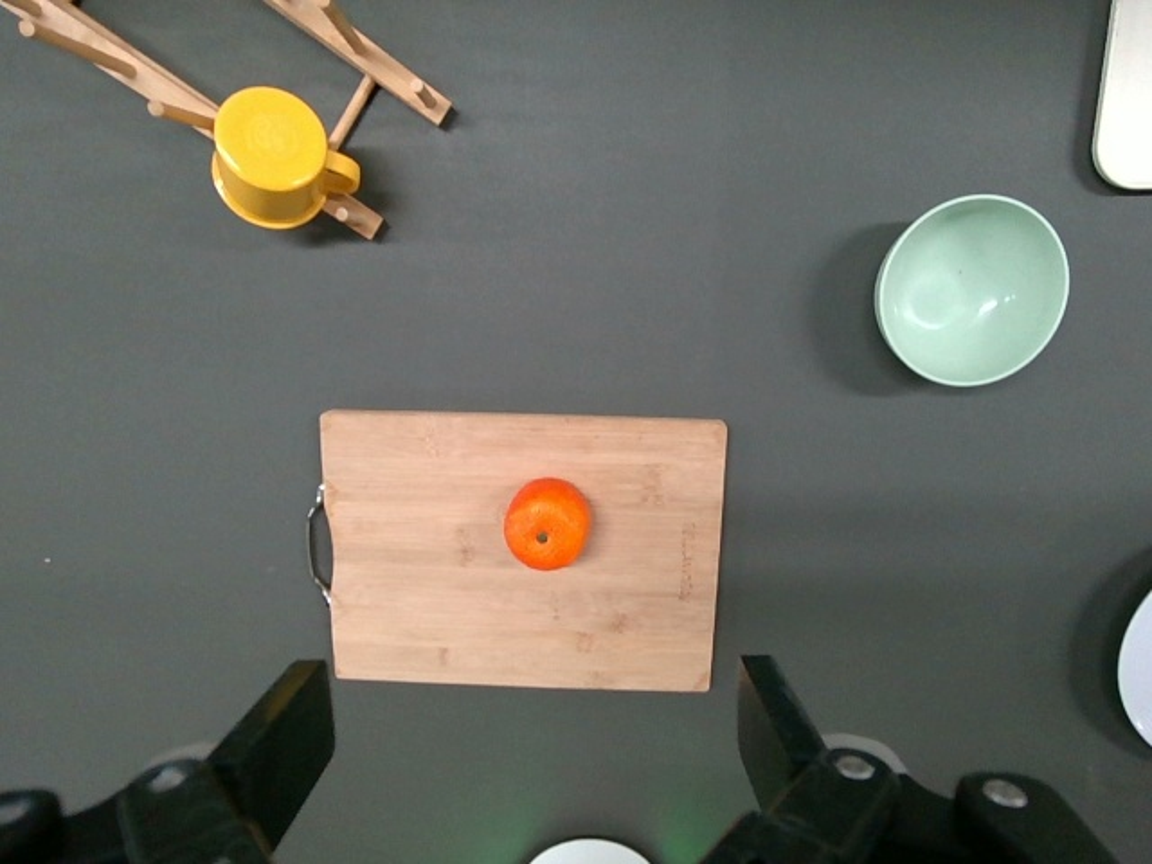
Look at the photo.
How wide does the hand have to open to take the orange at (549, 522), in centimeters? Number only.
6.7
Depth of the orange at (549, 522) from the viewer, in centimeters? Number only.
52.0
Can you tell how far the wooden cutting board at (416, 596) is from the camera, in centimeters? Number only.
59.7
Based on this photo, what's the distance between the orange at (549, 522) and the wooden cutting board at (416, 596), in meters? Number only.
0.158
